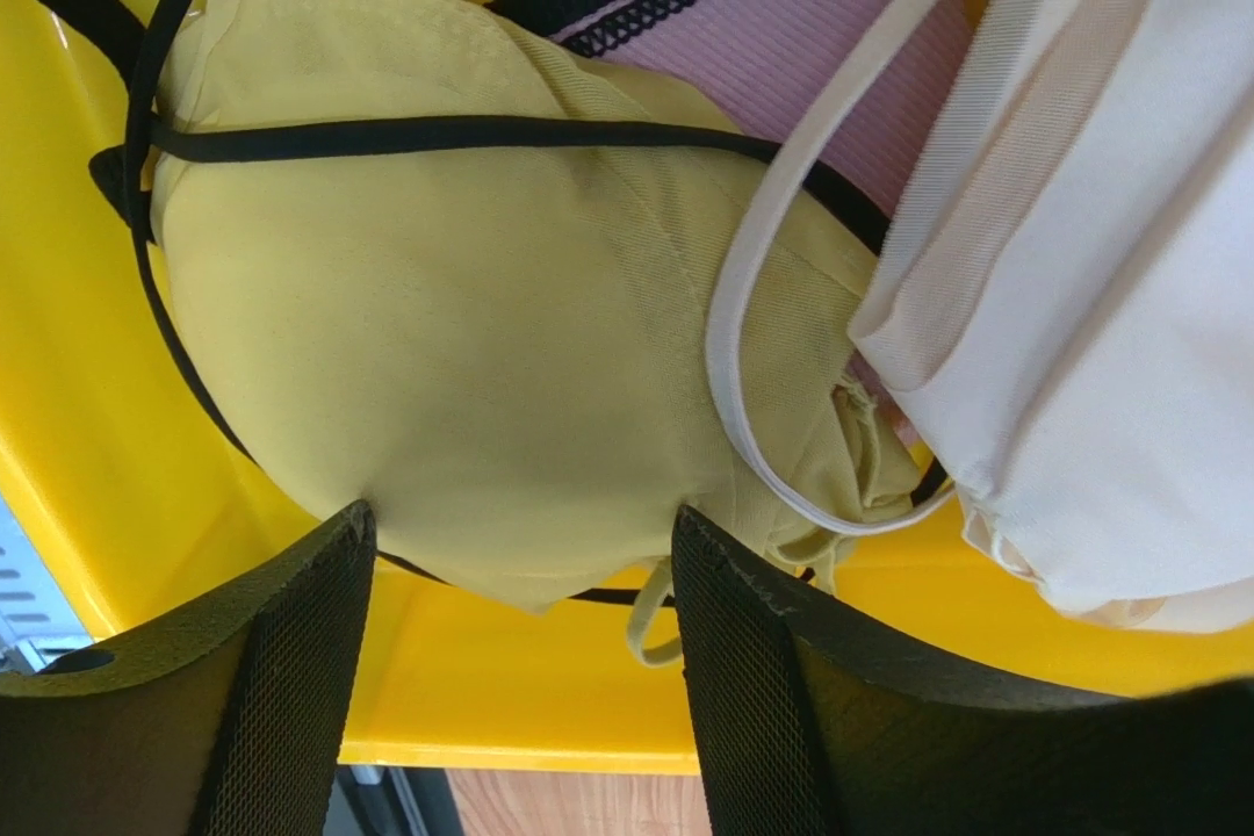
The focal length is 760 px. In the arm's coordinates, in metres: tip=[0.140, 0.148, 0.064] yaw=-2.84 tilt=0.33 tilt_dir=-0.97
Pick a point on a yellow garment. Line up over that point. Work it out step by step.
Yellow garment: at (470, 350)
Where the gripper would land: (521, 521)
Gap right in the image ≈ -0.010 m
Gap up in the image ≈ 0.036 m
Image right, in the arm's axes = (cos(yaw), sin(yaw)) = (cos(-2.84), sin(-2.84)) = (-0.955, -0.297)
Image up, in the arm's axes = (-sin(yaw), cos(yaw)) = (0.297, -0.955)
Move = gap right * image right + gap up * image up = -0.010 * (-0.955, -0.297) + 0.036 * (0.297, -0.955) = (0.020, -0.031) m
New position = tip + move = (0.140, 0.148) + (0.020, -0.031) = (0.160, 0.117) m
Distance to move = sqrt(0.020^2 + (-0.031)^2) = 0.037 m
Lined up before moving (within 0.02 m)? 0.037 >= 0.02, so no
